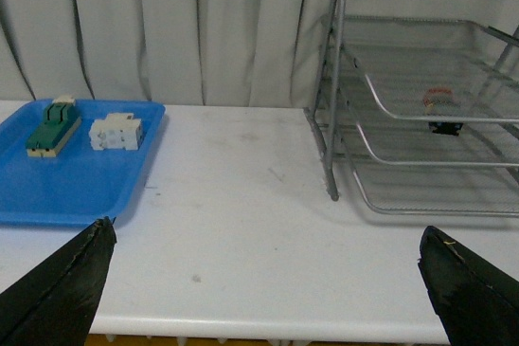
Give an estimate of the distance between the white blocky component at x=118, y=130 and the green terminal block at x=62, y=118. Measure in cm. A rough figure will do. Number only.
11
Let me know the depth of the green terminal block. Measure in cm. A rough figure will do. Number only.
62
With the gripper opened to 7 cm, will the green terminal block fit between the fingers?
Yes
